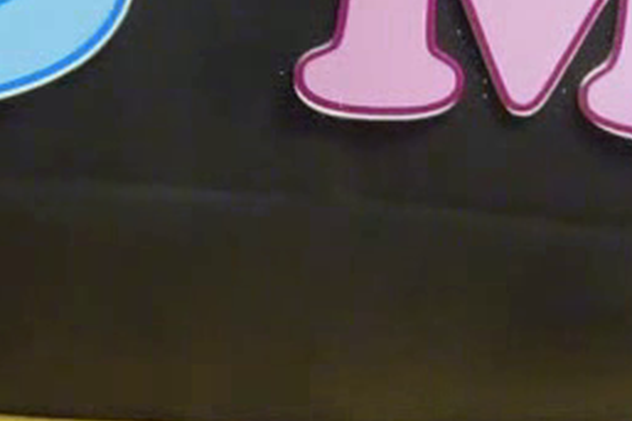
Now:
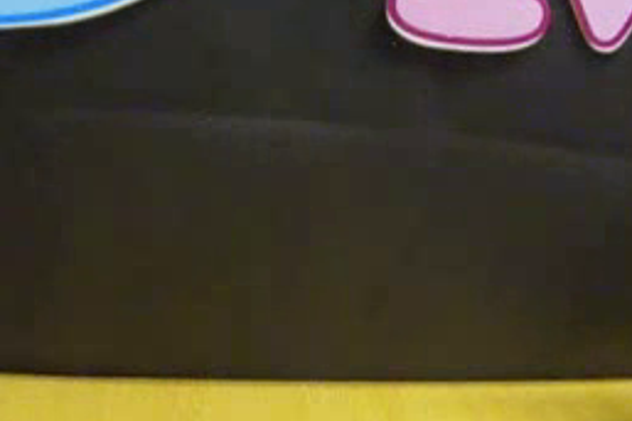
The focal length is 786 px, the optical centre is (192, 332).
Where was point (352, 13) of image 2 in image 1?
[268, 82]
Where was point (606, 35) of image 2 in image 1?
[523, 99]
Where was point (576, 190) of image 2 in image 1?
[499, 250]
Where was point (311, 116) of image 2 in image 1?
[226, 184]
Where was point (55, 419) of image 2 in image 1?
out of view
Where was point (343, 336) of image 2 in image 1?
[270, 387]
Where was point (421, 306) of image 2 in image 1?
[346, 361]
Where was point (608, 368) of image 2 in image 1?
out of view
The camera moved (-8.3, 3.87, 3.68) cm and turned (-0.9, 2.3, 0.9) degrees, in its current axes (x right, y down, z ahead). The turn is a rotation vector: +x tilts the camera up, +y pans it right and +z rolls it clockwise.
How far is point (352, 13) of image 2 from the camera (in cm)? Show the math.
In image 1: (268, 82)
Lens distortion: too large to triangulate
Depth by eye ≈ 48.6 cm
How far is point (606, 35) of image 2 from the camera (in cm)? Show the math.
In image 1: (523, 99)
Lens distortion: too large to triangulate
Depth by eye ≈ 47.3 cm
